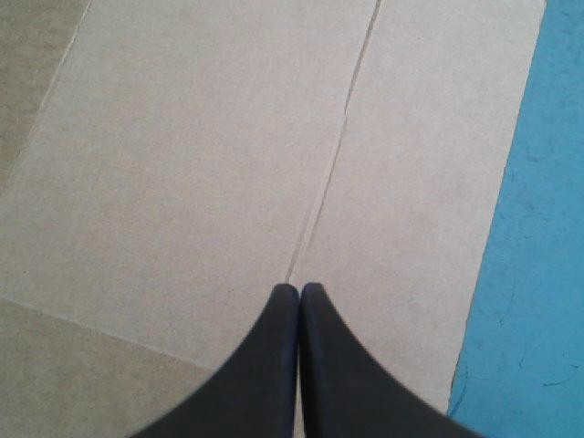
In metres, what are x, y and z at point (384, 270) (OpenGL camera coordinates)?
(0.054, -0.042, -0.262)

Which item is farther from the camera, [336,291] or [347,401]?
[336,291]

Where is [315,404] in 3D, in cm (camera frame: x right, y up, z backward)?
(0.4, -3.2, -7.0)

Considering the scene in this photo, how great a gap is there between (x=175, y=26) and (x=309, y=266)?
183 mm

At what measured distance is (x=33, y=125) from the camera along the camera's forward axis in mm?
292

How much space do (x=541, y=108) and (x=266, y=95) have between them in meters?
0.170

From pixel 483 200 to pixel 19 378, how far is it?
0.941 ft

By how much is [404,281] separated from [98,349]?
0.591ft

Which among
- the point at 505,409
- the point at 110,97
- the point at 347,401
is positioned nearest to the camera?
the point at 347,401

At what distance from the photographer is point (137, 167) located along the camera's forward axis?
0.283m

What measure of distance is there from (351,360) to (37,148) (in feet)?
0.903

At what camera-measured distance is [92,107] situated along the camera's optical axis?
0.961 ft

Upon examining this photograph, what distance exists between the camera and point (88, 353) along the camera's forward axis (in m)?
0.260

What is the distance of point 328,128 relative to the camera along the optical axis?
0.930ft

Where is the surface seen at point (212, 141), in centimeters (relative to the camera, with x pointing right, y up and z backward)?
(-5.0, 3.5, -28.5)

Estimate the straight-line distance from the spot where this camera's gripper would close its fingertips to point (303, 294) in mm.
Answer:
14

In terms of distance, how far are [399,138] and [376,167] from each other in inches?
0.93

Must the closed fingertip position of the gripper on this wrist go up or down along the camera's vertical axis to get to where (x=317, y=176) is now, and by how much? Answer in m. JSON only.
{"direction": "up", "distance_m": 0.045}

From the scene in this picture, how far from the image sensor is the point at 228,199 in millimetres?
276

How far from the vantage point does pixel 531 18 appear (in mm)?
292

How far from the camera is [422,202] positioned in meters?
0.270

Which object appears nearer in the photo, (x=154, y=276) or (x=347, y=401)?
(x=347, y=401)

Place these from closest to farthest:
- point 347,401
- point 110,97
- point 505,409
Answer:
1. point 347,401
2. point 505,409
3. point 110,97

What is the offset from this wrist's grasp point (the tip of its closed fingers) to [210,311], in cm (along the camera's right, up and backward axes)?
(-4.8, -3.4, -14.0)

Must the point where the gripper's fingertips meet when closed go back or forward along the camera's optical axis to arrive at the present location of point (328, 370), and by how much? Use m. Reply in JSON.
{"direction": "back", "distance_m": 0.044}

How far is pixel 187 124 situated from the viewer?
0.288 meters

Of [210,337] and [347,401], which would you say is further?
[210,337]
